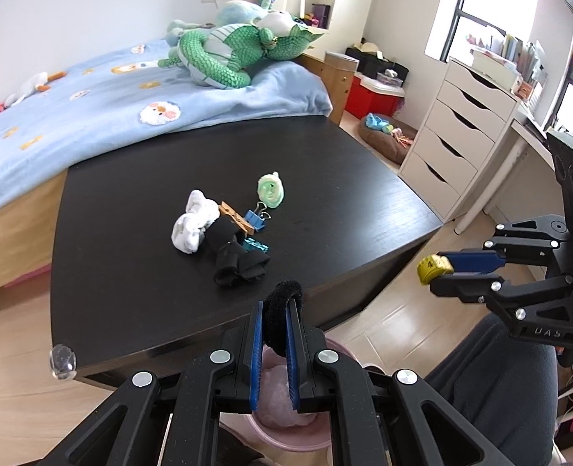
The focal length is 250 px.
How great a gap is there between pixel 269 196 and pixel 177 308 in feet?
0.59

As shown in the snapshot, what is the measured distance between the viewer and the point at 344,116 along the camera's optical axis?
1.55 m

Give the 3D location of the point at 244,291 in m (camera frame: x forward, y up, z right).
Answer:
(0.252, -0.060, -0.043)

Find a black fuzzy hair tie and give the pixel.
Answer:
(281, 317)

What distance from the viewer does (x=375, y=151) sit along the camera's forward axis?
4.316 ft

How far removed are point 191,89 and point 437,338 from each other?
984mm

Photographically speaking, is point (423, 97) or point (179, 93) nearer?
point (179, 93)

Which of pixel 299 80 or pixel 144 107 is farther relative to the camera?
pixel 299 80

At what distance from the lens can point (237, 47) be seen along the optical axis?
1.541 ft

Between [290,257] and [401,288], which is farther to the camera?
[401,288]

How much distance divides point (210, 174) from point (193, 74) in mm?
308

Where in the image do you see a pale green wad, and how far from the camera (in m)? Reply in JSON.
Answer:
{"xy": [271, 190], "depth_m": 0.325}

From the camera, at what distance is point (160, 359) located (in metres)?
0.27

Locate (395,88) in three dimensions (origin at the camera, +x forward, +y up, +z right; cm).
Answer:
(139.5, 97.7, 74.0)

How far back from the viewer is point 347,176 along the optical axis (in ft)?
1.37

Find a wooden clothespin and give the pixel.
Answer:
[236, 219]

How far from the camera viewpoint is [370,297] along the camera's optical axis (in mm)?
597

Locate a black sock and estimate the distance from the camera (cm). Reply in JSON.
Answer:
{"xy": [236, 262], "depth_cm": 23.4}

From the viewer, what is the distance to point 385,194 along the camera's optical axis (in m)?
0.40

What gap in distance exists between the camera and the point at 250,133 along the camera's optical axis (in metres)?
0.46

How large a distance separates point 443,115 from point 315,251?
987 millimetres

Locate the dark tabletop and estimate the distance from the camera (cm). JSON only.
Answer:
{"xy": [353, 182], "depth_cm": 41.0}

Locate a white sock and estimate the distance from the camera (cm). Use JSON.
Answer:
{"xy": [193, 225], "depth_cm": 25.3}
